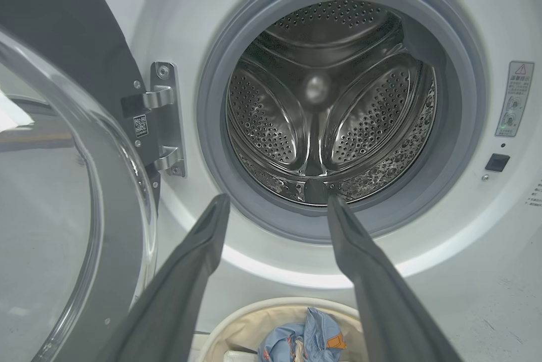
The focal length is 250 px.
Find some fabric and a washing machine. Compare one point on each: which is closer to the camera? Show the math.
Fabric: pixel (317, 333), depth ≈ 39.1 cm
Washing machine: pixel (444, 157), depth ≈ 29.7 cm
Comparison: 29.7 < 39.1
Closer to the camera: washing machine
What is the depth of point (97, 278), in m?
0.221
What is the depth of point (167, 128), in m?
0.291
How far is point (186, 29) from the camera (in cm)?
23.8
